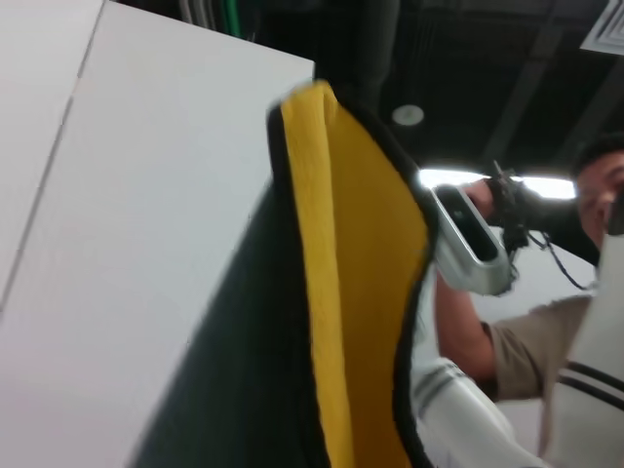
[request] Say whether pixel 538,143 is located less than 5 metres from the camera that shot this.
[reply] Yes.
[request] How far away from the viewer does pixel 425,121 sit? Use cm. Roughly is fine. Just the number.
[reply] 423
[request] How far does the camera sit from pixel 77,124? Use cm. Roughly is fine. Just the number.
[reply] 96
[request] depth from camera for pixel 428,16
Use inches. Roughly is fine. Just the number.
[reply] 128
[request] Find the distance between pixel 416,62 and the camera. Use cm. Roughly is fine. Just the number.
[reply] 366
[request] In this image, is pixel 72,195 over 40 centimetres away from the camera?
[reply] Yes.
